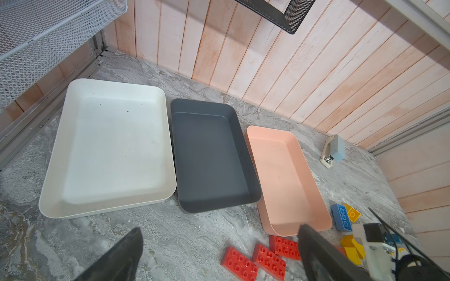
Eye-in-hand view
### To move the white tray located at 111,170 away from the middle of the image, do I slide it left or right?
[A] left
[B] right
A

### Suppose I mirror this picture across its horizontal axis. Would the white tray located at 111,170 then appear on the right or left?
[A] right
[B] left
B

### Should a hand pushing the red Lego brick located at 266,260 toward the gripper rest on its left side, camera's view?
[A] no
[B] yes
A

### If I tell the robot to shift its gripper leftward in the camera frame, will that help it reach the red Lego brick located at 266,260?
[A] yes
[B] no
B

